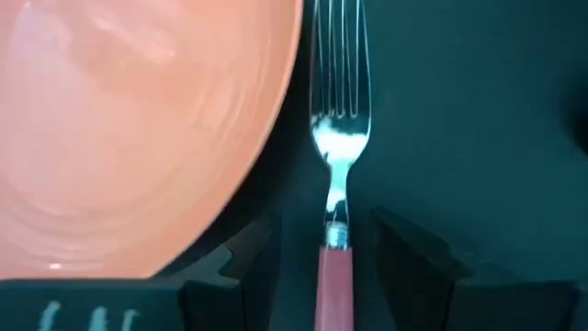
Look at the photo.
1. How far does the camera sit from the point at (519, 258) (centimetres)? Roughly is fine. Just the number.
11
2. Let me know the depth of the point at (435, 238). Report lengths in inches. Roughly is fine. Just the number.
3
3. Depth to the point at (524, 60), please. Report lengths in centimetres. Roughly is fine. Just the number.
12
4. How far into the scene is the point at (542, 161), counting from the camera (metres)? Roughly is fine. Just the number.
0.11
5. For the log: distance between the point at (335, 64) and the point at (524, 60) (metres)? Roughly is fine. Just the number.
0.08
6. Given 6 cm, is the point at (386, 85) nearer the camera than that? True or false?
False.
